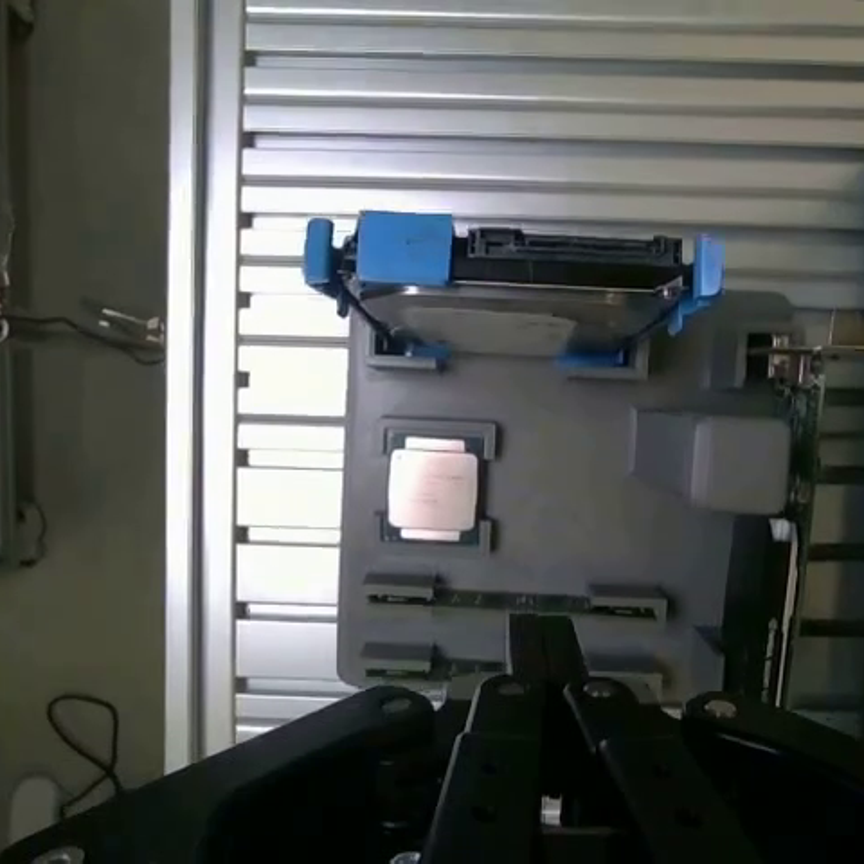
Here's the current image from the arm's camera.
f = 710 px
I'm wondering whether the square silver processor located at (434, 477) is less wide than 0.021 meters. nope
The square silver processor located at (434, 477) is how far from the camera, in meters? approximately 0.34 meters
